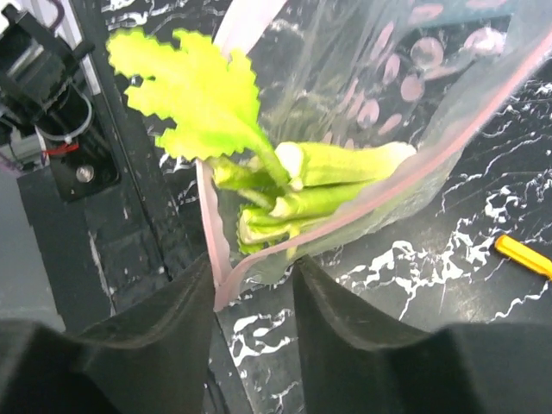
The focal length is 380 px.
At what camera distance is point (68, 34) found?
485 mm

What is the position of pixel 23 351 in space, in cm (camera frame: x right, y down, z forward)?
(-2.3, 1.3, 3.2)

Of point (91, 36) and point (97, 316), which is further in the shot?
point (91, 36)

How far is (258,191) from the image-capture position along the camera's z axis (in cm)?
12.8

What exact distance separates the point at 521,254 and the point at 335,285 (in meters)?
0.361

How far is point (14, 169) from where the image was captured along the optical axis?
0.420 m

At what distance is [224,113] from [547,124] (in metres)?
0.480

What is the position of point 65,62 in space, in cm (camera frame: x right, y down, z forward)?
(-19.5, -13.4, 33.7)

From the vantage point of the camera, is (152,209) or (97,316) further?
(152,209)

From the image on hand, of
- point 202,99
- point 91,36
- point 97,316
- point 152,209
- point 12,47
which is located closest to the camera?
point 202,99

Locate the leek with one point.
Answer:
(307, 185)

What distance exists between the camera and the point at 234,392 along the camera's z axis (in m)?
0.358

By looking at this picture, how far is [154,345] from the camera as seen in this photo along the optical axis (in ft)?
0.202

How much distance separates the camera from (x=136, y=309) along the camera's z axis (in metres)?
0.085

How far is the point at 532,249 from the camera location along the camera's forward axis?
402 millimetres

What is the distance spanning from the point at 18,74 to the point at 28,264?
198 mm

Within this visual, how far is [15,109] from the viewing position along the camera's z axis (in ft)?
1.056

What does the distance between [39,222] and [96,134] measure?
0.390 ft
